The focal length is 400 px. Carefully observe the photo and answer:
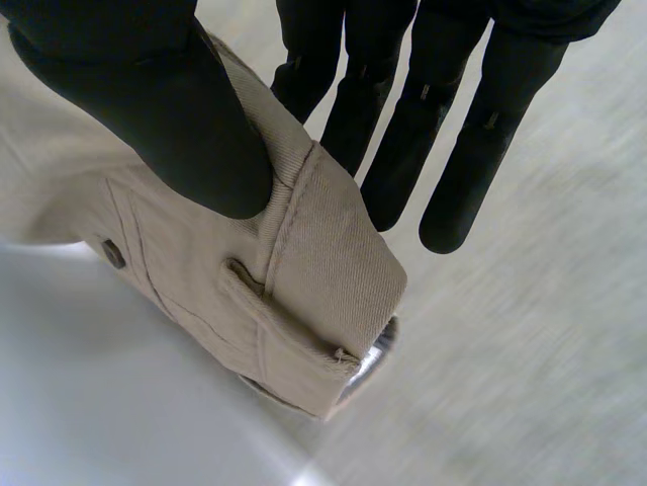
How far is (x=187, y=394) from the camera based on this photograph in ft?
1.768

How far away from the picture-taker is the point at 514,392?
507mm

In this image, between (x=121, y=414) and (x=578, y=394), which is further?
(x=578, y=394)

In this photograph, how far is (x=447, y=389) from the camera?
524 mm

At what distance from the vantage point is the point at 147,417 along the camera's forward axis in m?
0.438

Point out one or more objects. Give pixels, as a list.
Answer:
- waistband [324,233]

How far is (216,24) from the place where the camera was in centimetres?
70.2

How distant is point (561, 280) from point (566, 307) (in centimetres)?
3.4

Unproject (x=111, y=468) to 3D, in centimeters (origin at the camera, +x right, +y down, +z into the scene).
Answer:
(-18.4, 20.2, 34.9)

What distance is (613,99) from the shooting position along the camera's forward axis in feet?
1.673

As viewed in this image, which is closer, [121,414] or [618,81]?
[121,414]

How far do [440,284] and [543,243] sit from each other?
14.4cm

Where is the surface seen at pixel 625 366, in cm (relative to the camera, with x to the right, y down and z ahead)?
(37.6, 15.5, 48.5)

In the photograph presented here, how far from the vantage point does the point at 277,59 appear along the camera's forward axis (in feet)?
2.169

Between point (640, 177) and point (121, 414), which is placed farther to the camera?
point (640, 177)

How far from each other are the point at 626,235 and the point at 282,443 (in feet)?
1.740

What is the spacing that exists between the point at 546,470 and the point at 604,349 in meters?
0.165

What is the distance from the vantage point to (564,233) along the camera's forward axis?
52.0 centimetres
